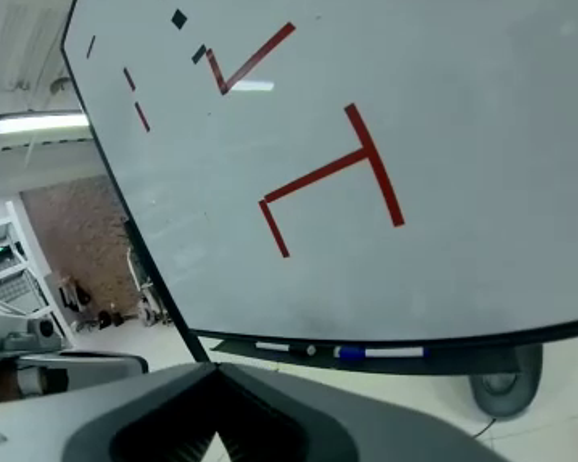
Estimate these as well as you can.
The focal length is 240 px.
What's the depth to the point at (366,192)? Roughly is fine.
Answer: ~25 cm
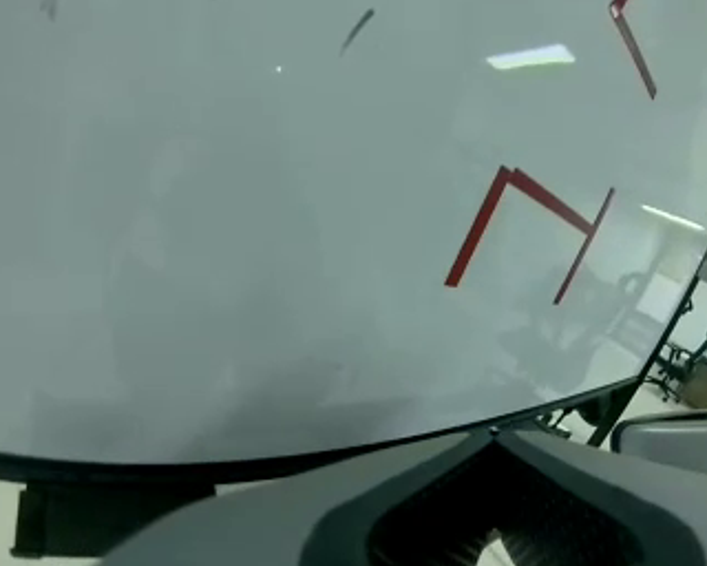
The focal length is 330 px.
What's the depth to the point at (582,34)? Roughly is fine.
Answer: ~14 cm
